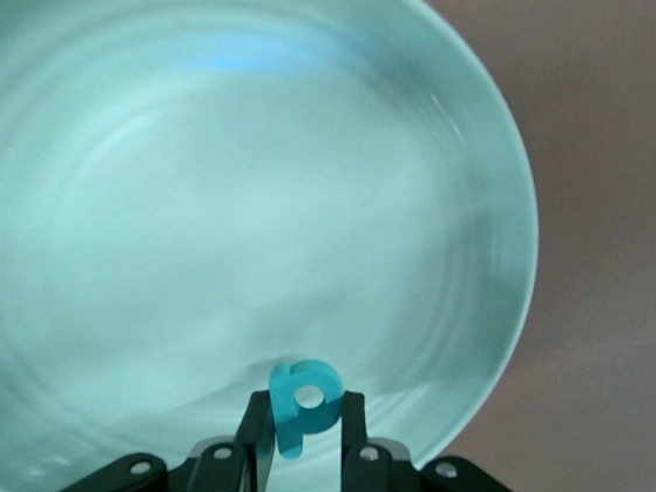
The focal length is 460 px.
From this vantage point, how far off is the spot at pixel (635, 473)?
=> 23.4 centimetres
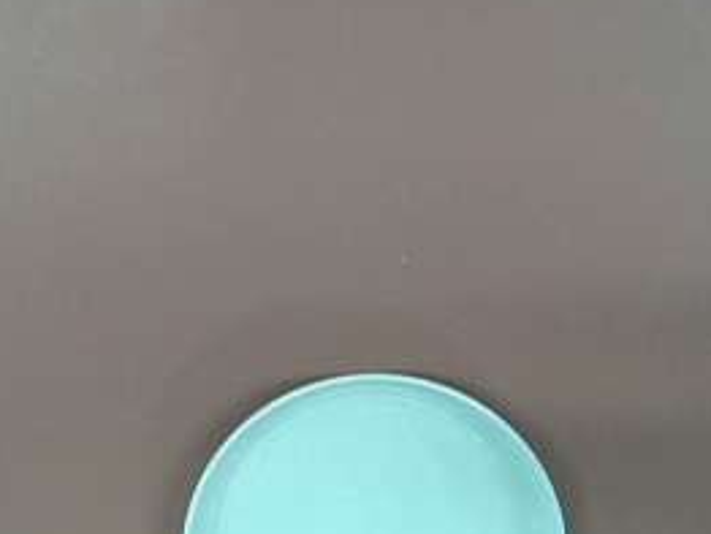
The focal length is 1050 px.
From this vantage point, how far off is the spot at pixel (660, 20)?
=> 53.5 centimetres
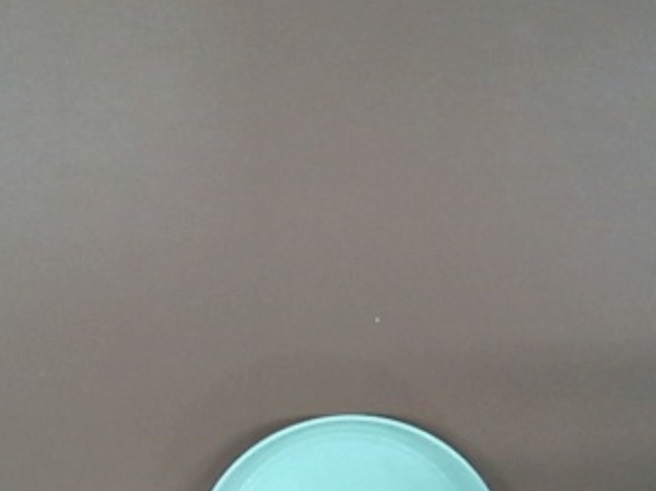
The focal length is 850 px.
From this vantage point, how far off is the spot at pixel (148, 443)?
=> 52.6 centimetres
